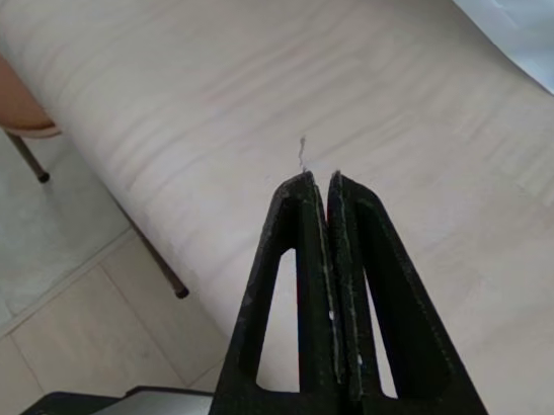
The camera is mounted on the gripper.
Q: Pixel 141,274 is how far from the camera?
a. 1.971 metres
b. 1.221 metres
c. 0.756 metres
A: b
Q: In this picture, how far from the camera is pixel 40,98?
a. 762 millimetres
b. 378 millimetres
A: b
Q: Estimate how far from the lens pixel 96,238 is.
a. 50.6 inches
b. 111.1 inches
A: a
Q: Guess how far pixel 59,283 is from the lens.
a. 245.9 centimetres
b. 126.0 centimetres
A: b
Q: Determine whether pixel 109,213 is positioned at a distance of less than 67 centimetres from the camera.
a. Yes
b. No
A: b
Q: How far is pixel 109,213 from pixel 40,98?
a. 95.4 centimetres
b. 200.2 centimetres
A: a
